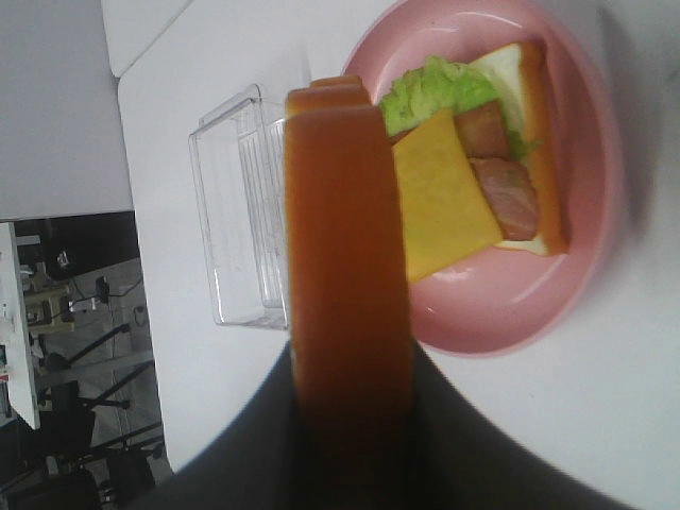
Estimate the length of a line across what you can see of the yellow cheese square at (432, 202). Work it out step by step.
True span ≈ 7.8 cm
Endpoints: (405, 136), (456, 260)
Apparent span = √((456 − 405)² + (260 − 136)²) = 134 px
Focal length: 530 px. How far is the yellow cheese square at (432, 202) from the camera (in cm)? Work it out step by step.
Distance = focal length × true span ÷ apparent span = 530 × 7.8 ÷ 134 = 30.9 cm
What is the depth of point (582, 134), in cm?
26.3
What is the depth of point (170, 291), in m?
0.717
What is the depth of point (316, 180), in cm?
8.1
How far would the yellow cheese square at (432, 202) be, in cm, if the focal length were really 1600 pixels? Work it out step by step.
Distance = focal length × true span ÷ apparent span = 1600 × 7.8 ÷ 134 = 93.1 cm
